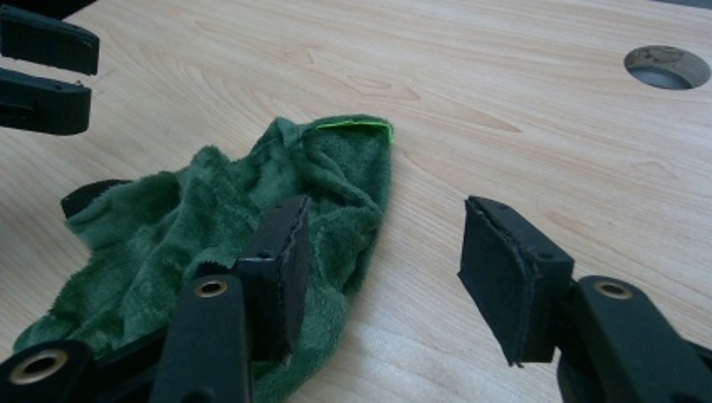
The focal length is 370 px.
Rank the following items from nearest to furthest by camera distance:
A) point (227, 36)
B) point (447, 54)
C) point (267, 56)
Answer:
1. point (447, 54)
2. point (267, 56)
3. point (227, 36)

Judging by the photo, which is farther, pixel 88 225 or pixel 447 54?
pixel 447 54

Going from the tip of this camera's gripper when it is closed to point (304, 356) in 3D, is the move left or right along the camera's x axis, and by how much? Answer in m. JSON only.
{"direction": "left", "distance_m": 0.027}

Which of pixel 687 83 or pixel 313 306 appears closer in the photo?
pixel 313 306

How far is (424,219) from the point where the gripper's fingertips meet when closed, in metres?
0.093

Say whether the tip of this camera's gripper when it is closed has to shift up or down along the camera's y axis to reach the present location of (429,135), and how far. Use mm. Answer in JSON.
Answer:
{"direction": "up", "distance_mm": 49}

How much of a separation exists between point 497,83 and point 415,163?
9.4 centimetres

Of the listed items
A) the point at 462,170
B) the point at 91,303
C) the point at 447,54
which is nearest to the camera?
the point at 91,303

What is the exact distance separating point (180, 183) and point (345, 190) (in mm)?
104

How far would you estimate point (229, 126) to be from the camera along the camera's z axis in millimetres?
266

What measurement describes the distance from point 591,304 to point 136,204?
0.209m

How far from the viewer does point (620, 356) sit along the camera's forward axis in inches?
2.00

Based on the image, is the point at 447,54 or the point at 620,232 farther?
the point at 447,54

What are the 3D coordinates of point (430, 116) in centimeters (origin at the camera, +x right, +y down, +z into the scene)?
(5.1, -5.7, 24.7)

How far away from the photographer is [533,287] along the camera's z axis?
0.230ft

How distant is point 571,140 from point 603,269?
85 millimetres

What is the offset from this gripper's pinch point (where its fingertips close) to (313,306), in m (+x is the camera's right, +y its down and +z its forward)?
(-0.024, 0.033, 0.023)

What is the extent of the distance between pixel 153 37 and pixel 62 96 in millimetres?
245

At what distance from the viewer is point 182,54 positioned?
0.332 m

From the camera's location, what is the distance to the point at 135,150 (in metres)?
0.263

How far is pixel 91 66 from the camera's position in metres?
0.204

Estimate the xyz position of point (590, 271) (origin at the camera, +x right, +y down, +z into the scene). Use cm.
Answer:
(11.2, 3.4, 17.3)

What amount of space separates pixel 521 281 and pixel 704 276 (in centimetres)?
15.8

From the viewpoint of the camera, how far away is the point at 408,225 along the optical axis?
20.0cm

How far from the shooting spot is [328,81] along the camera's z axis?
0.925 feet

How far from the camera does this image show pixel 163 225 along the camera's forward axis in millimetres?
198

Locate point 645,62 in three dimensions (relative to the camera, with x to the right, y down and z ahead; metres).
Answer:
(0.202, -0.096, 0.252)
